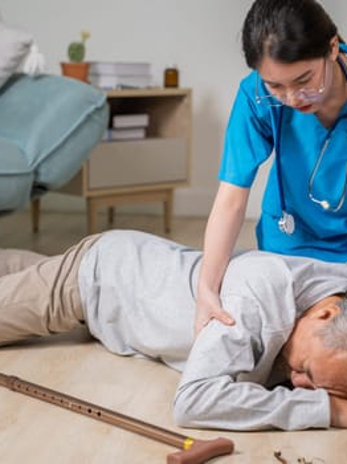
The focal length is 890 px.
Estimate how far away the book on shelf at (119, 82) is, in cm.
340.2
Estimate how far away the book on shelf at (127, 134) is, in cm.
341.4
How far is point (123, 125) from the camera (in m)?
3.42
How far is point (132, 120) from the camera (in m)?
3.42
